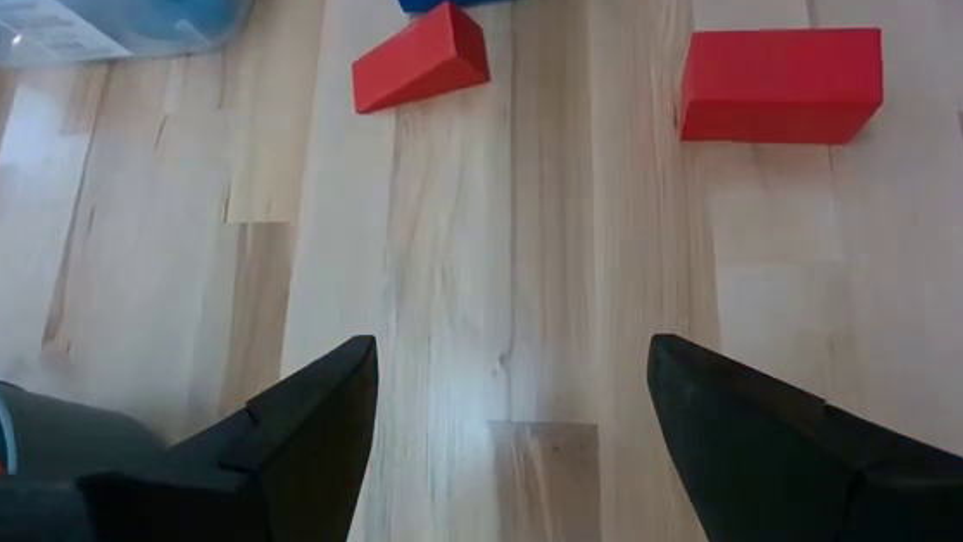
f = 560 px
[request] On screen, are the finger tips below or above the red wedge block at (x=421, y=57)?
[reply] below
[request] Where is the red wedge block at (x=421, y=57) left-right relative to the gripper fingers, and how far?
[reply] 2.7 centimeters to the left
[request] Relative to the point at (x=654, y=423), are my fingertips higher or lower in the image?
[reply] higher
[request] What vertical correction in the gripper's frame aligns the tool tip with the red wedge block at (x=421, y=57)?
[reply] 5.8 centimeters up
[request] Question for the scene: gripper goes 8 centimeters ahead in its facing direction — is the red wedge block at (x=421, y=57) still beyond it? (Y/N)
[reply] Y
